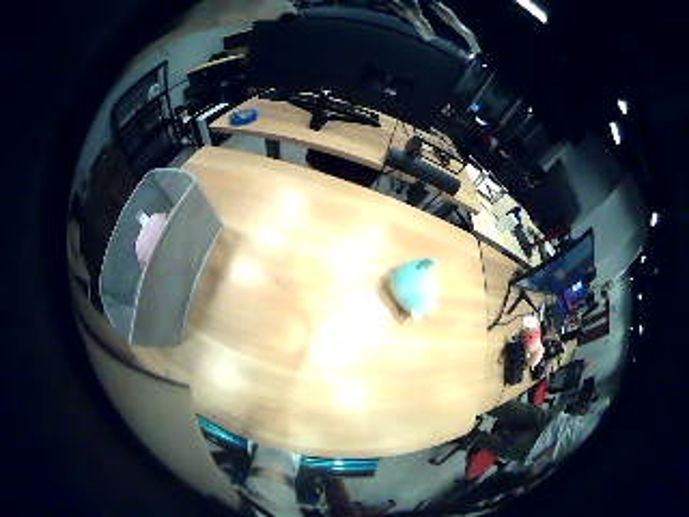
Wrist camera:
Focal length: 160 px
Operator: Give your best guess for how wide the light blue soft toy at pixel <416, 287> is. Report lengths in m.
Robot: 0.103 m
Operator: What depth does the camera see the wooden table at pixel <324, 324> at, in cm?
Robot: 30.7 cm
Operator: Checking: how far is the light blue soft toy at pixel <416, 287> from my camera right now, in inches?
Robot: 12.3 in
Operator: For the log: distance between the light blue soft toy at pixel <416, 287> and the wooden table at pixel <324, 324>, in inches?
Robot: 8.1 in
